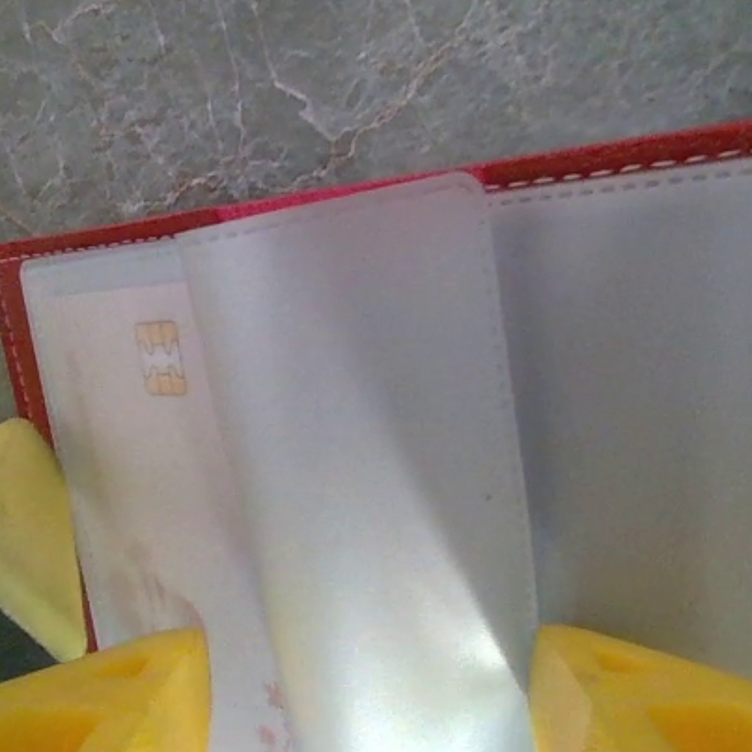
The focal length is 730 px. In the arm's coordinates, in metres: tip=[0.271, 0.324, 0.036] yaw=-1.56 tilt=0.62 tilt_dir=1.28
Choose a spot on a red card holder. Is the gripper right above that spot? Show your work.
Red card holder: at (695, 142)
Where the gripper would land: (368, 660)
Offset right in the picture ≈ 0.029 m
Offset up in the picture ≈ 0.063 m
Picture right, in the arm's axes = (cos(yaw), sin(yaw)) = (cos(-1.56), sin(-1.56)) = (0.011, -1.000)
Picture up, in the arm's axes = (-sin(yaw), cos(yaw)) = (1.000, 0.011)
Move = offset right · picture right + offset up · picture up = 0.029 · (0.011, -1.000) + 0.063 · (1.000, 0.011) = (0.063, -0.028) m
New position = tip + move = (0.271, 0.324) + (0.063, -0.028) = (0.334, 0.296) m
Distance to move = √(0.063² + (-0.028)²) = 0.069 m
Lined up (within 0.02 m)? 0.069 ≥ 0.02, so no
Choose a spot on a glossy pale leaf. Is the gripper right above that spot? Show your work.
Glossy pale leaf: at (377, 506)
Where the gripper would land: (368, 660)
Offset right in the picture ≈ 0.002 m
Offset up in the picture ≈ 0.022 m
Picture right, in the arm's axes = (cos(yaw), sin(yaw)) = (cos(-1.56), sin(-1.56)) = (0.011, -1.000)
Picture up, in the arm's axes = (-sin(yaw), cos(yaw)) = (1.000, 0.011)
Move = offset right · picture right + offset up · picture up = 0.002 · (0.011, -1.000) + 0.022 · (1.000, 0.011) = (0.022, -0.002) m
New position = tip + move = (0.271, 0.324) + (0.022, -0.002) = (0.293, 0.322) m
Distance to move = √(0.022² + (-0.002)²) = 0.022 m
Lined up (within 0.02 m)? 0.022 ≥ 0.02, so no
